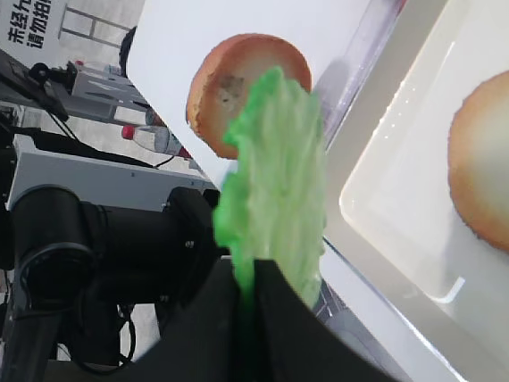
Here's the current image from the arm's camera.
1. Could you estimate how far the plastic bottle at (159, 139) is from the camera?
109 cm
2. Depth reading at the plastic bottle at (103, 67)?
130 cm
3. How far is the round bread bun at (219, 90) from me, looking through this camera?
29 cm
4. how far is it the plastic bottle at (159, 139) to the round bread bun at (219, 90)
82 cm
